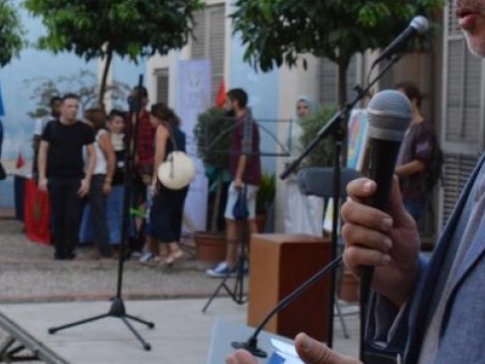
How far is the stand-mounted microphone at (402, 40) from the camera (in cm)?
482.8
